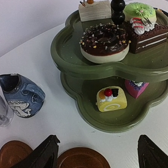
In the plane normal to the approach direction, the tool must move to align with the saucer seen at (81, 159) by 3.1 cm to the left and 14.2 cm down.
